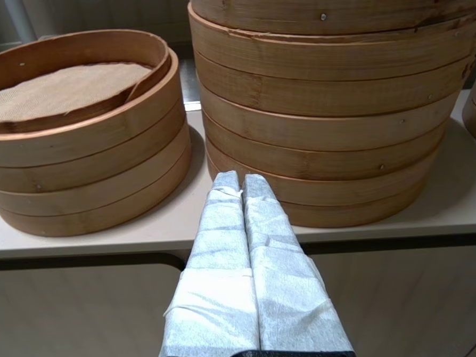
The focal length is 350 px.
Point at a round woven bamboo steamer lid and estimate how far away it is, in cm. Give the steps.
Position in the image: (293, 16)
Edges: (202, 17), (456, 17)
Apparent size = 456 - 202 = 254 px
Physical size ≈ 18.7 cm
Depth = focal length × physical size / apparent size = 350 × 18.7 / 254 = 25.8 cm
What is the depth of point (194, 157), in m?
0.489
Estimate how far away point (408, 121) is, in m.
0.290
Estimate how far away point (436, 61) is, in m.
0.257
